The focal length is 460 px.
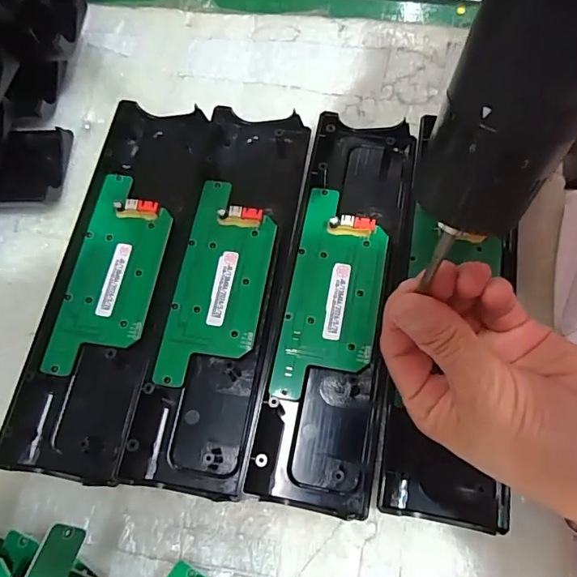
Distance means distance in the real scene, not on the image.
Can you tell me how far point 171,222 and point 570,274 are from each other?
0.235 m

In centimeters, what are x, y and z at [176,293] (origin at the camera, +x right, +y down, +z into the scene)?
(-7.0, 0.4, 28.6)

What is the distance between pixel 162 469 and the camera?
0.825 feet

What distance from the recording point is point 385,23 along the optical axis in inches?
14.54

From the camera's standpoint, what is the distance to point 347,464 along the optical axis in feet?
0.818

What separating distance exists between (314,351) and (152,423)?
102mm

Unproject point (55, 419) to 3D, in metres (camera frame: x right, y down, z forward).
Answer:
(-0.135, 0.076, 0.265)

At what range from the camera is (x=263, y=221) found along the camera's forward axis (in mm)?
299

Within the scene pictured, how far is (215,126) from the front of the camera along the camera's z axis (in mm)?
332

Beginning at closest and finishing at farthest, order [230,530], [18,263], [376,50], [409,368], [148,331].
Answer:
[409,368] → [230,530] → [148,331] → [18,263] → [376,50]

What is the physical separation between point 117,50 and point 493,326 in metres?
0.354

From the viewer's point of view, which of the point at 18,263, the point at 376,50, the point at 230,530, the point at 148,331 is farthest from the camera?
the point at 376,50

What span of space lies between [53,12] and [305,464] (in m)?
0.351

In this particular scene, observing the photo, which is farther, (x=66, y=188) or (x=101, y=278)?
(x=66, y=188)

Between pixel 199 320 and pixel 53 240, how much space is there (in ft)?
0.411

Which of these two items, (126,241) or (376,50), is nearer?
(126,241)

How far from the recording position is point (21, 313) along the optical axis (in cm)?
29.9

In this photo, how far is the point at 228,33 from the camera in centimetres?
37.6

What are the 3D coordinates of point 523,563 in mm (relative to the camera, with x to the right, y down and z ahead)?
(120, 141, 226)

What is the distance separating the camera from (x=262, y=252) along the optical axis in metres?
0.293

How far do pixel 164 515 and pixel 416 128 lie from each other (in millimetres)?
304

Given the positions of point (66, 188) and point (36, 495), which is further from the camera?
point (66, 188)

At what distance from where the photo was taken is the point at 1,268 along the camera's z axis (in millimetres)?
313
